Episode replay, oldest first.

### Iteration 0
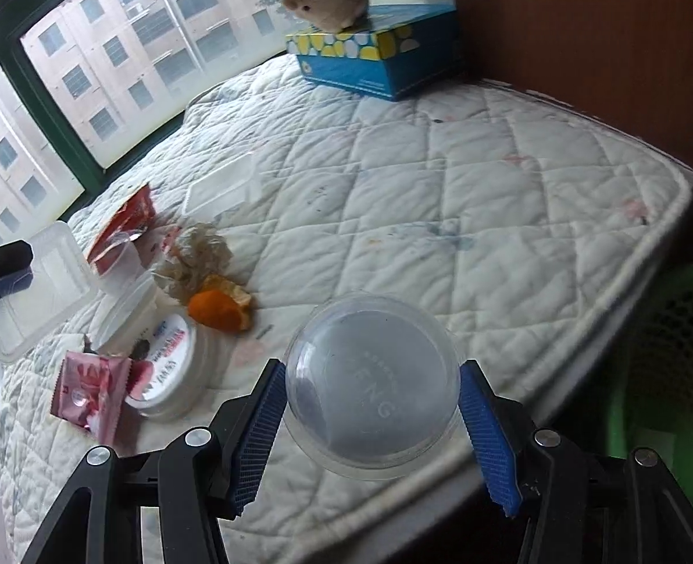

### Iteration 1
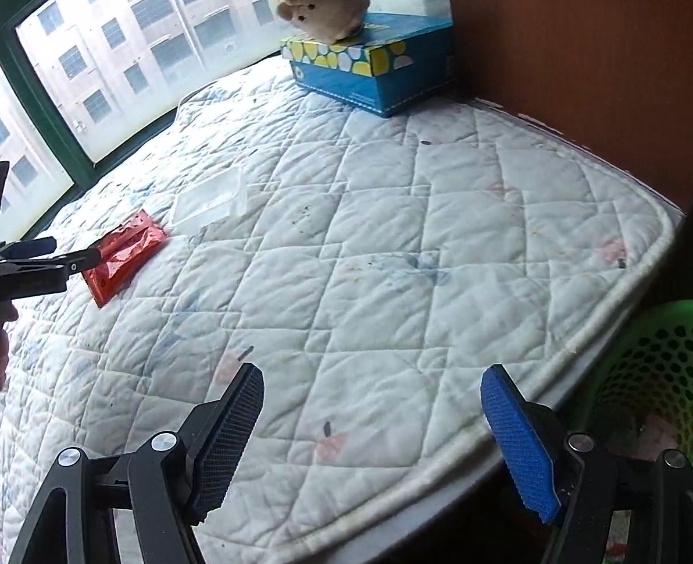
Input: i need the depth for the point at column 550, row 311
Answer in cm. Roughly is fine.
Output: Approximately 20 cm
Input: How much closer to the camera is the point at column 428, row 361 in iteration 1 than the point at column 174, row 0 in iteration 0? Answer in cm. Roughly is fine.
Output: 28 cm
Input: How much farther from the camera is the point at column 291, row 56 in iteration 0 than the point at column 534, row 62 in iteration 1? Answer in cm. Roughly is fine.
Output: 35 cm
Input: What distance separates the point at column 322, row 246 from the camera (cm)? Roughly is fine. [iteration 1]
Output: Approximately 29 cm
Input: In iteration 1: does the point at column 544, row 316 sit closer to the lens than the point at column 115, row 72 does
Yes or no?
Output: Yes
